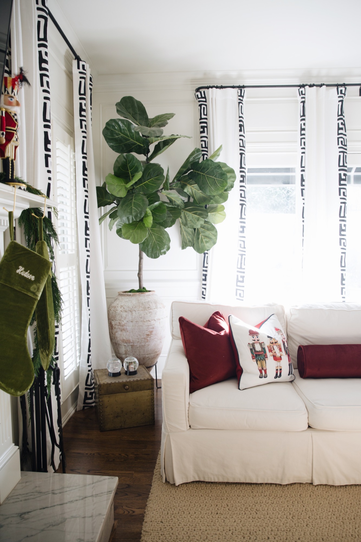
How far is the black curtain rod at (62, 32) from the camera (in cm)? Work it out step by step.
Edges: (47, 8), (79, 61)
Physical span ≈ 42.8 cm
Apparent span = sqrt((79 - 47)^2 + (61 - 8)^2) = 62 px
Focal length ≈ 340 px
Depth = focal length * physical span / apparent span = 340 * 42.8 / 62 = 234.7 cm
